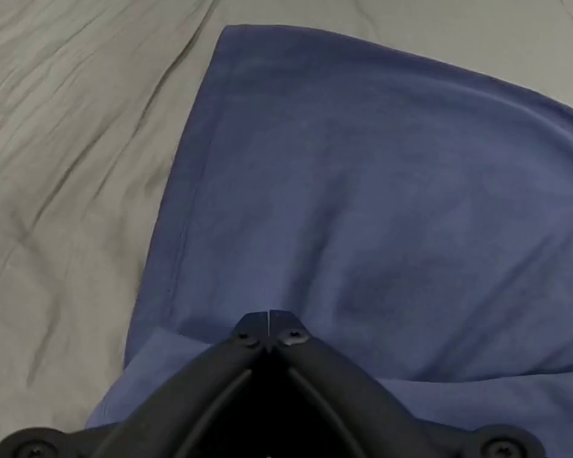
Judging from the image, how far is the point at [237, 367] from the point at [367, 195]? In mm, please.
142 mm
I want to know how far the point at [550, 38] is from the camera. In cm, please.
31.5 cm
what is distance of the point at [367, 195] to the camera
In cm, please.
20.0 cm
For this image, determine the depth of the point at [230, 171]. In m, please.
0.198 m
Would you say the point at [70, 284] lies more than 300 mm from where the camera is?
no
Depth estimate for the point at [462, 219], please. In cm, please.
20.1 cm
